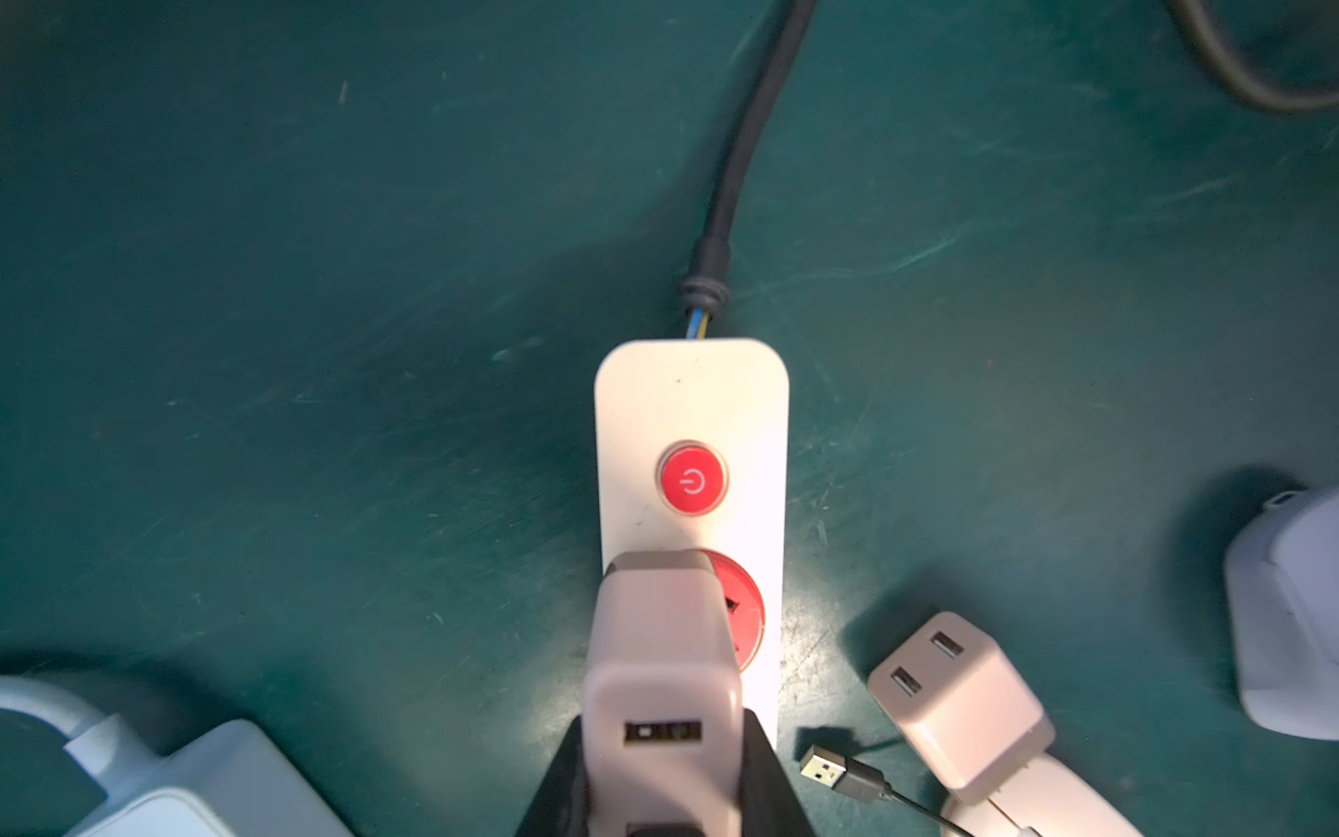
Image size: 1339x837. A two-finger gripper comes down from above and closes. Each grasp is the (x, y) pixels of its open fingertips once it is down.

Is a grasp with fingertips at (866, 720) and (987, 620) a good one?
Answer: Yes

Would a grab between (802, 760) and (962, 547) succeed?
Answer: No

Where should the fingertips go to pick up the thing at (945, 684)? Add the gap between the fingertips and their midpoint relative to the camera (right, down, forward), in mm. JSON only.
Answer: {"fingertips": [[875, 753], [1011, 634]], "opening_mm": 63, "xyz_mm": [102, 81, 168]}

